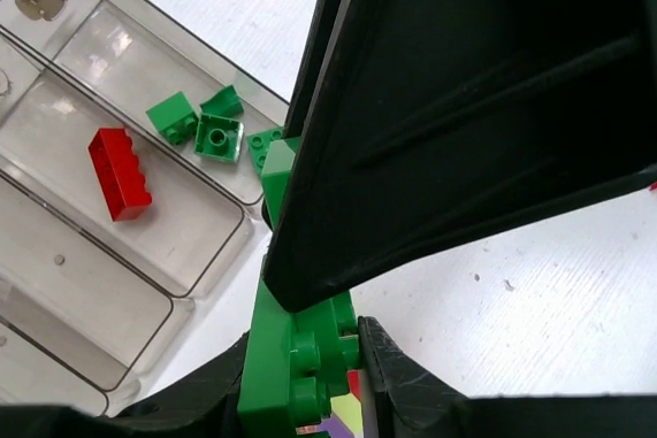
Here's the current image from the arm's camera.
1. Is a right pan the correct fix for the red brick at 119,175 being off-centre?
no
2. Would tapping the red brick at 119,175 from the right move it closer to the middle of the image?
no
